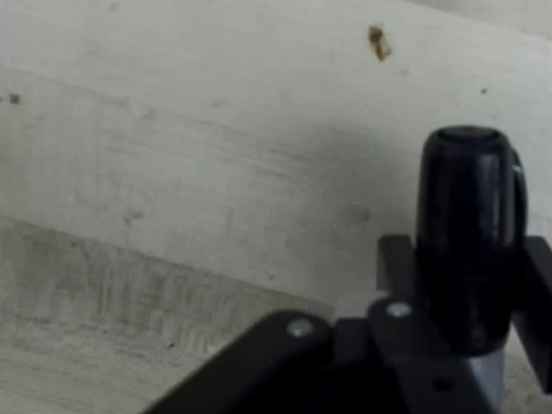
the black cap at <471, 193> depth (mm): 142
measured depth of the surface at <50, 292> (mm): 224
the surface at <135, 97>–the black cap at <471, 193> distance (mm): 100
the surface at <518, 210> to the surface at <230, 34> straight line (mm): 88
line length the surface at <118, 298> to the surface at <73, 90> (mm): 65
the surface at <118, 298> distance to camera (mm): 220
